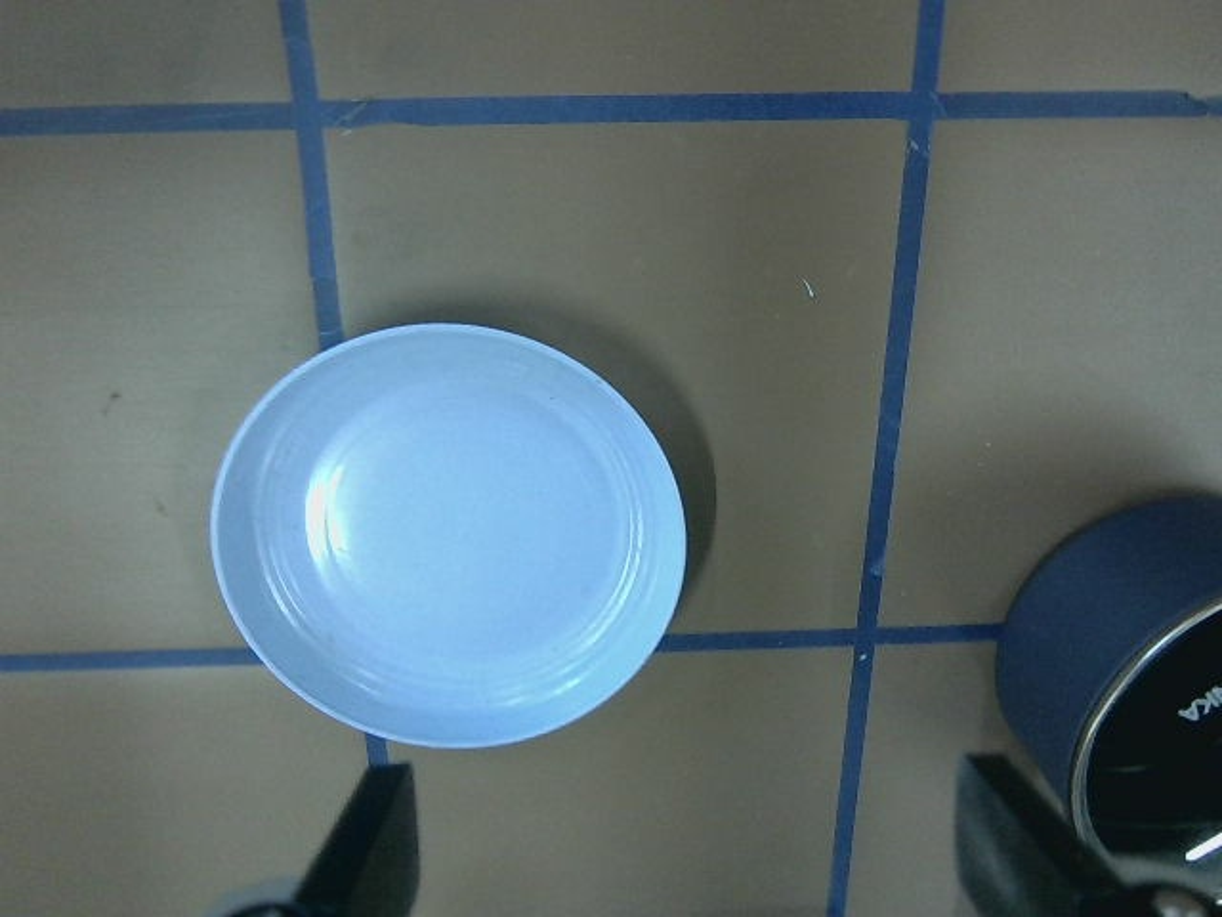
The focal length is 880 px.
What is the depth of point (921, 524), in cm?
41.2
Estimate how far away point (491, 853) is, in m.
0.469
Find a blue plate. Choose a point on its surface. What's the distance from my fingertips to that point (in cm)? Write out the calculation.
Where the fingertips would meet: pixel (681, 784), depth ≈ 16.0 cm
Blue plate: pixel (447, 514), depth ≈ 39.7 cm
Ahead = object depth - fingertip depth = 39.7 - 16.0 = 23.7 cm
Right of the fingertips ≈ -8.9 cm
Down from the fingertips ≈ -3.2 cm
Total distance = √(ahead² + right² + down²) = √(23.7² + (-8.9)² + (-3.2)²) = 25.5 cm
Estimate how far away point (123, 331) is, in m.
0.366
